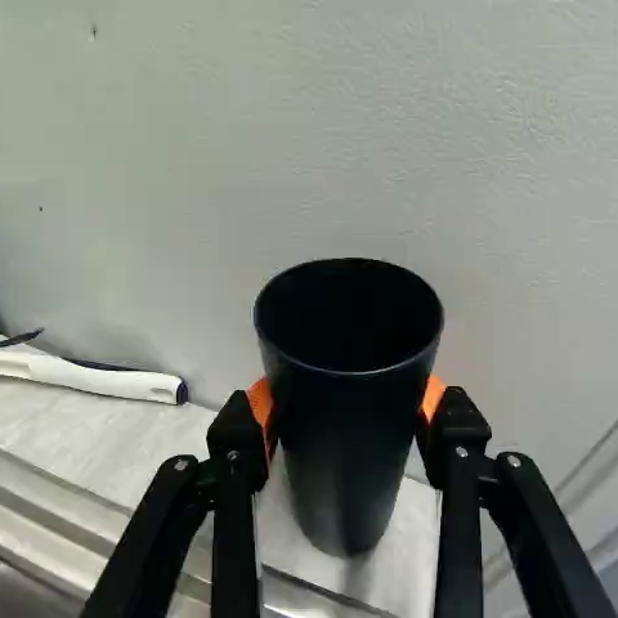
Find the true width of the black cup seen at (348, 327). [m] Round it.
That'd be about 0.06 meters.
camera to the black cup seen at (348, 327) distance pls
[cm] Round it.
16 centimeters or so.
